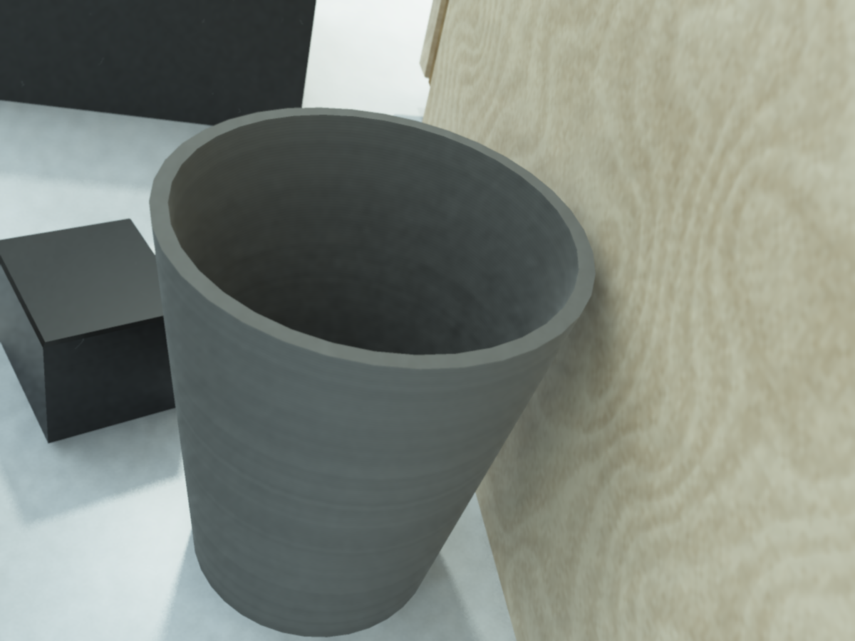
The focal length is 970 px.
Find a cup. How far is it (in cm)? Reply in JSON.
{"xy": [324, 424], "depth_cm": 14.9}
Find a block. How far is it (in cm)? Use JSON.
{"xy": [85, 327], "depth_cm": 21.2}
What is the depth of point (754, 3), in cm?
13.4
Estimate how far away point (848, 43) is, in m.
0.115
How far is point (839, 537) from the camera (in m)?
0.113
